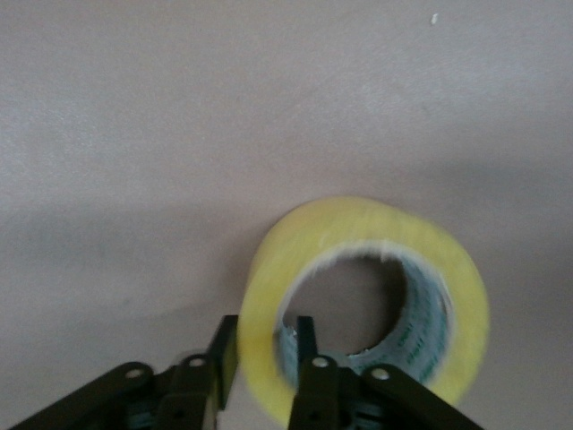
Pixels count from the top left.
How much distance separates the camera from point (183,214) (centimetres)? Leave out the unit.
18
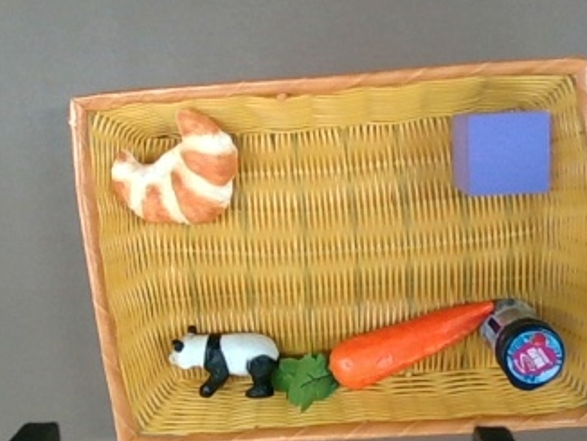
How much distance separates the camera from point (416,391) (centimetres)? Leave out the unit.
58
